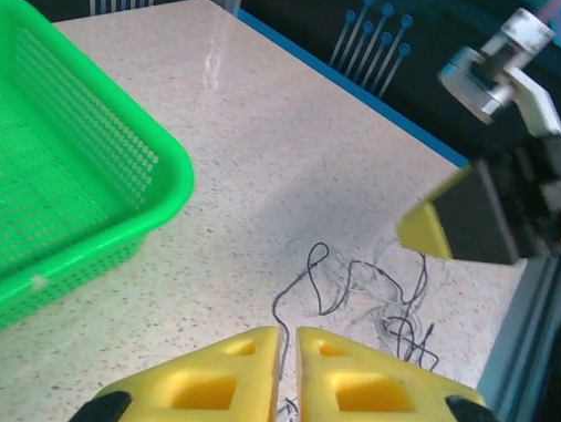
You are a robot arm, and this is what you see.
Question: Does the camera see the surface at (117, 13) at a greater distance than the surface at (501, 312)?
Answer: yes

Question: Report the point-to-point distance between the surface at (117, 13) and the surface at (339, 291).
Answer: roughly 559 mm

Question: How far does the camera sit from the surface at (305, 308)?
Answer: roughly 411 mm

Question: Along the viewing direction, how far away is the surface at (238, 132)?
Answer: roughly 556 mm

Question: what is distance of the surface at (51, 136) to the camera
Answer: roughly 451 mm

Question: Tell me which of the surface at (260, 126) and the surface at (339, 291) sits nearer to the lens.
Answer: the surface at (339, 291)

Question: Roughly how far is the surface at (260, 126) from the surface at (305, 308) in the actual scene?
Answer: roughly 270 mm

